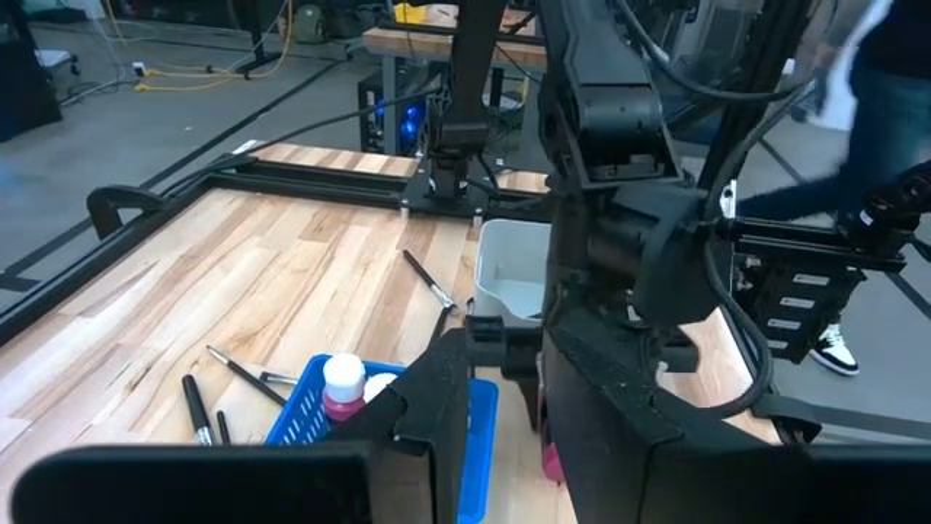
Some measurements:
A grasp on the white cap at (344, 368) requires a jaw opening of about 2.6 centimetres.
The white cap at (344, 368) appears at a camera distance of 31.8 centimetres.
